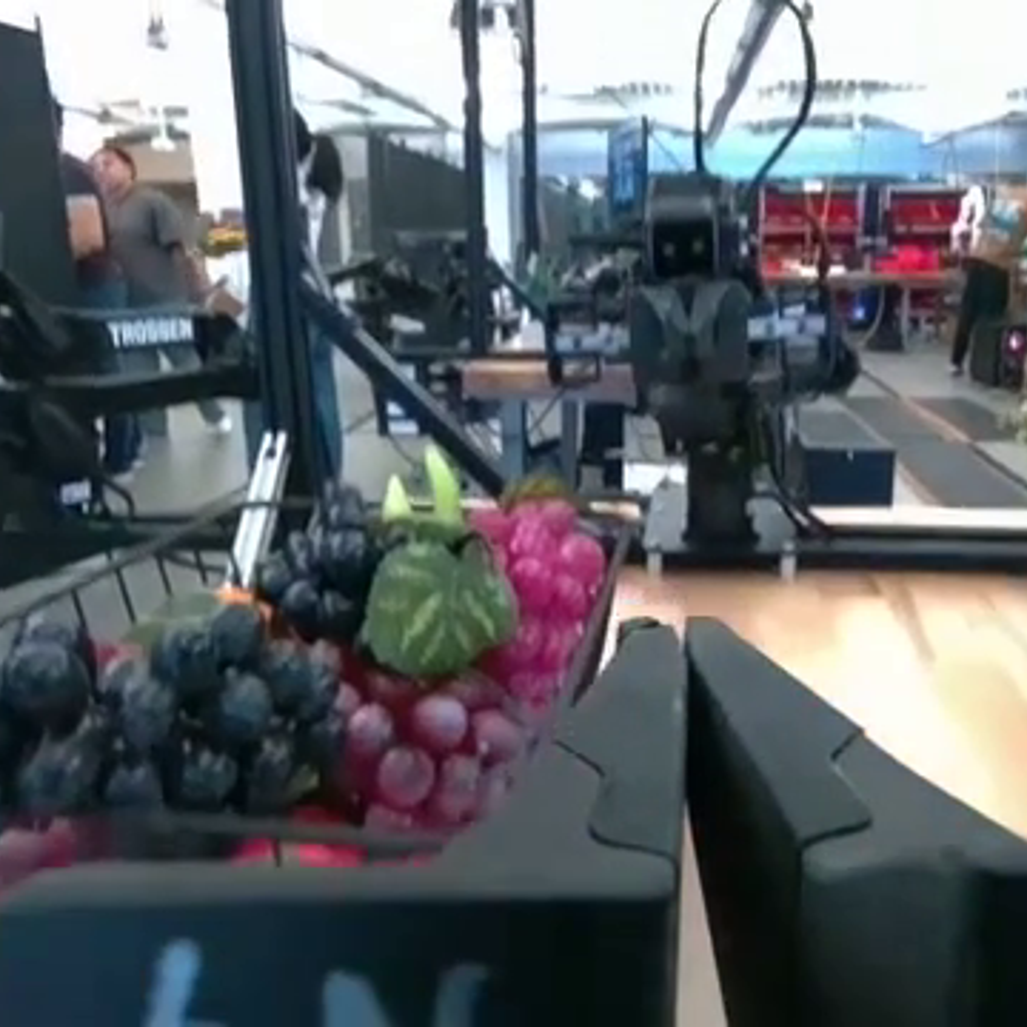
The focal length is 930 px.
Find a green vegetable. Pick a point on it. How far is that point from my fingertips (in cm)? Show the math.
Where the fingertips would meet: at (681, 667), depth: about 10.9 cm
Green vegetable: at (440, 597), depth: about 31.4 cm
Forward = object depth - fingertip depth = 31.4 - 10.9 = 20.5 cm
Right of the fingertips: about -6.2 cm
Down from the fingertips: about 1.1 cm
Straight-line distance = sqrt(forward^2 + right^2 + down^2) = sqrt(20.5^2 + (-6.2)^2 + 1.1^2) = 21.4 cm
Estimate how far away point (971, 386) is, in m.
5.15
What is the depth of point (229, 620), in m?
0.26
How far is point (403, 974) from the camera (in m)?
0.04
